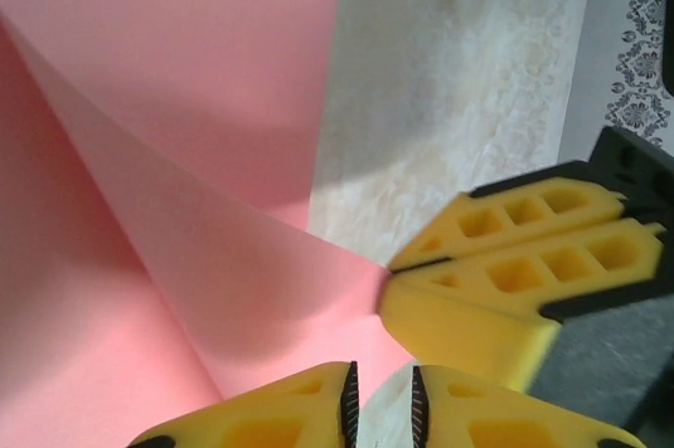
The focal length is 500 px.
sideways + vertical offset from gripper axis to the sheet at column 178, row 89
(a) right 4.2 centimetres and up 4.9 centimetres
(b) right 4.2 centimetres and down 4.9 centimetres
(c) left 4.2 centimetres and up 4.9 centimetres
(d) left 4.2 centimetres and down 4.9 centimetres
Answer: c
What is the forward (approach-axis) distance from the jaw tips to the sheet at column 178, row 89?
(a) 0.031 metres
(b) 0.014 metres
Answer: a
